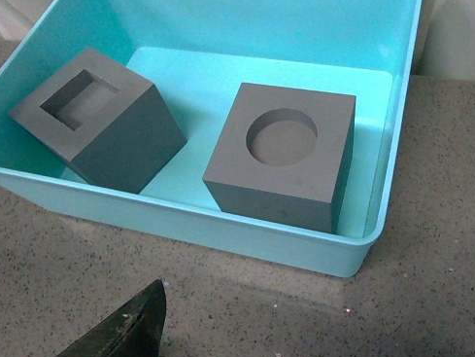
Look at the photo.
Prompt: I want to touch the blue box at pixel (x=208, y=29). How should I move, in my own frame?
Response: I'd say 9.1 cm left, 2.6 cm up and 36.9 cm forward.

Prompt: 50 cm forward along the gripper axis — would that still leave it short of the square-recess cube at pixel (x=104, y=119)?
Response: no

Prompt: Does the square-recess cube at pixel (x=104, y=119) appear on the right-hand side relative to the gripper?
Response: no

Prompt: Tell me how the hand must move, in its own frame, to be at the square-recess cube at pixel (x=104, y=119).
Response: In the end effector's own frame, reaching the square-recess cube at pixel (x=104, y=119) takes a move of 15.0 cm left, 2.3 cm down and 21.6 cm forward.

